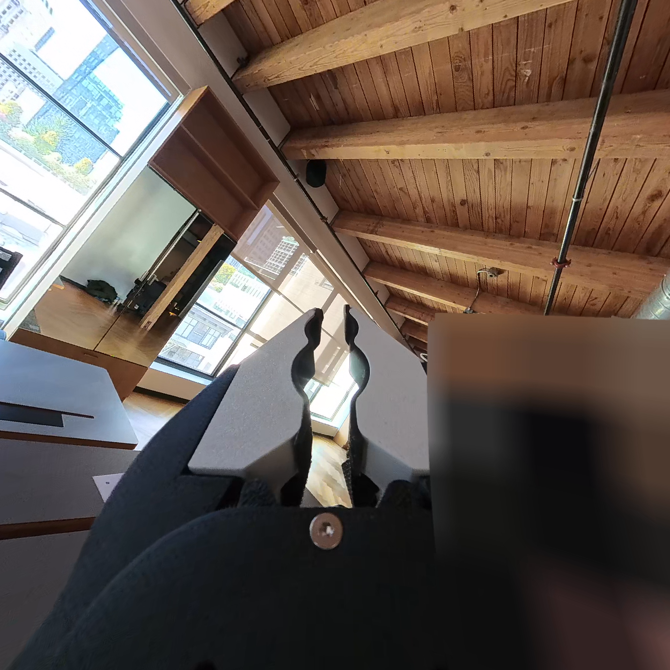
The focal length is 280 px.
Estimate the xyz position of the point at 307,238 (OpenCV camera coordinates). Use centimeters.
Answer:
(-38.4, -136.6, 399.5)

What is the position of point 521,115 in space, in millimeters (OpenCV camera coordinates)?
(1166, -1376, 1760)

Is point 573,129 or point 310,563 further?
point 573,129

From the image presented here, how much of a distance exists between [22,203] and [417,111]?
10.673 feet

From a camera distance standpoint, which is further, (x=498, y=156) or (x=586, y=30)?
(x=498, y=156)

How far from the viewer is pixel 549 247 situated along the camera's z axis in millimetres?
2545

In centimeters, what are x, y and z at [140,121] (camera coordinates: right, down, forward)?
(-175.9, -192.9, 253.7)

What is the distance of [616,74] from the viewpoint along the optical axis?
3.451ft

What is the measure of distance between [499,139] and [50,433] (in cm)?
269.5

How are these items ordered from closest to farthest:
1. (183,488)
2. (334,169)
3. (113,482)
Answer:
(183,488)
(113,482)
(334,169)

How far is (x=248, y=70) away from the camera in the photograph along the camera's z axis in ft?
8.084

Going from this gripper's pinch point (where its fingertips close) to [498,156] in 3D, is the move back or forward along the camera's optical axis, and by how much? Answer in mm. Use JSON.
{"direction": "forward", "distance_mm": 1693}

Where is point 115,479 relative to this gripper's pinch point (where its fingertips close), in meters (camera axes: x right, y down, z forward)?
(-0.352, 0.247, 0.299)

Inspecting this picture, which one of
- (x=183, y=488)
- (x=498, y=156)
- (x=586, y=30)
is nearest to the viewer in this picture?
(x=183, y=488)

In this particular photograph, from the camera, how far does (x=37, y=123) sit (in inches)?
85.34

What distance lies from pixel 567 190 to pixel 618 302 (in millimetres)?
1425

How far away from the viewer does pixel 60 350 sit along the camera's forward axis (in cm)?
224.8

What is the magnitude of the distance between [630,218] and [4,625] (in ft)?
10.413

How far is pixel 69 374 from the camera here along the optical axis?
1.409m

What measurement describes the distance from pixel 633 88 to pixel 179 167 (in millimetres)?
3153

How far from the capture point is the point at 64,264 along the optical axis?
2.103 m

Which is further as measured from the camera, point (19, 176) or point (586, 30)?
point (19, 176)

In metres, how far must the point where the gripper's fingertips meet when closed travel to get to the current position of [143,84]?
3.567

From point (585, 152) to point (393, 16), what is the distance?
4.126ft

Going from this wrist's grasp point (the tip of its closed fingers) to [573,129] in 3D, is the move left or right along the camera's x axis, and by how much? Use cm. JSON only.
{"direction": "right", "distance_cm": 131.7}

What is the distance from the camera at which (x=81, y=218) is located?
243.7cm

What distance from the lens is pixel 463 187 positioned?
2598 millimetres
